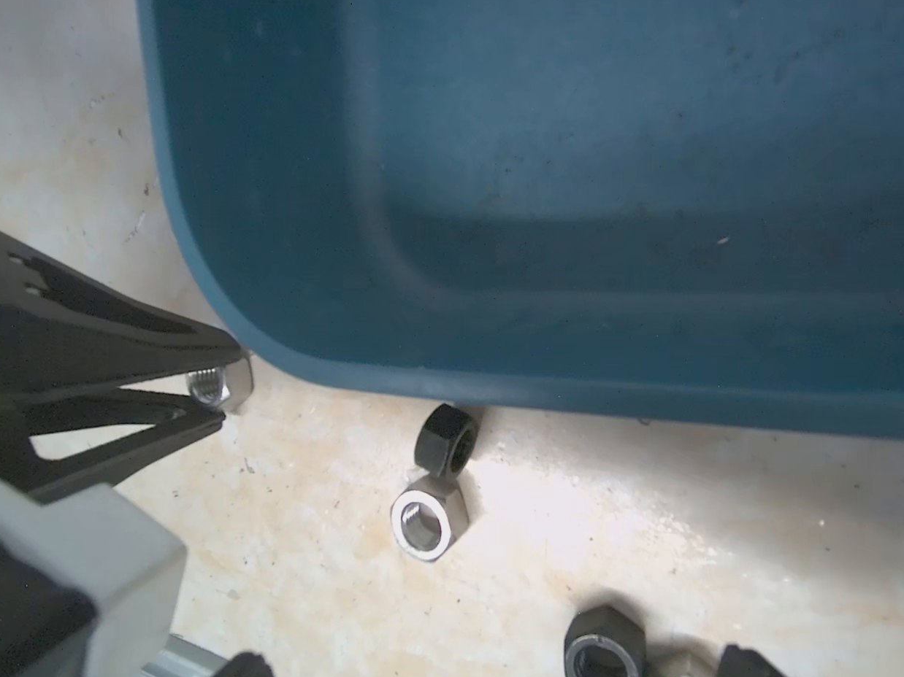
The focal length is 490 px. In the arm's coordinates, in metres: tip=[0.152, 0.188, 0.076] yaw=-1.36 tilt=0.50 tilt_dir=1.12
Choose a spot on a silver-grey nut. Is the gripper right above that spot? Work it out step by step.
Silver-grey nut: pixel (431, 511)
Going straight down, the gripper lands at: (586, 517)
Gap right in the picture ~ -0.055 m
Gap up in the picture ~ -0.006 m
Picture right, in the arm's axes = (cos(yaw), sin(yaw)) = (cos(-1.36), sin(-1.36)) = (0.209, -0.978)
Picture up, in the arm's axes = (-sin(yaw), cos(yaw)) = (0.978, 0.209)
Move = gap right * picture right + gap up * picture up = -0.055 * (0.209, -0.978) + (-0.006) * (0.978, 0.209) = (-0.017, 0.053) m
Target = tip + move = (0.152, 0.188) + (-0.017, 0.053) = (0.135, 0.241) m
Length of the move = sqrt((-0.017)**2 + 0.053**2) = 0.056 m
Lined up (within 0.02 m)? 0.056 >= 0.02, so no
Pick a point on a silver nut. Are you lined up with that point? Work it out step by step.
Silver nut: pixel (222, 387)
Going straight down, the gripper lands at: (586, 517)
Gap right in the picture ~ -0.148 m
Gap up in the picture ~ 0.032 m
Picture right, in the arm's axes = (cos(yaw), sin(yaw)) = (cos(-1.36), sin(-1.36)) = (0.209, -0.978)
Picture up, in the arm's axes = (-sin(yaw), cos(yaw)) = (0.978, 0.209)
Move = gap right * picture right + gap up * picture up = -0.148 * (0.209, -0.978) + 0.032 * (0.978, 0.209) = (0.000, 0.151) m
Target = tip + move = (0.152, 0.188) + (0.000, 0.151) = (0.152, 0.339) m
Length of the move = sqrt(0.000**2 + 0.151**2) = 0.151 m
Lined up (within 0.02 m)? 0.151 >= 0.02, so no
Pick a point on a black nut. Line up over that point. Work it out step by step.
Black nut: pixel (602, 636)
Going straight down, the gripper lands at: (586, 517)
Gap right in the picture ~ 0.008 m
Gap up in the picture ~ -0.029 m
Picture right, in the arm's axes = (cos(yaw), sin(yaw)) = (cos(-1.36), sin(-1.36)) = (0.209, -0.978)
Picture up, in the arm's axes = (-sin(yaw), cos(yaw)) = (0.978, 0.209)
Move = gap right * picture right + gap up * picture up = 0.008 * (0.209, -0.978) + (-0.029) * (0.978, 0.209) = (-0.027, -0.014) m
Target = tip + move = (0.152, 0.188) + (-0.027, -0.014) = (0.125, 0.174) m
Length of the move = sqrt((-0.027)**2 + (-0.014)**2) = 0.030 m
Lined up before the move (within 0.02 m)? 0.030 >= 0.02, so no
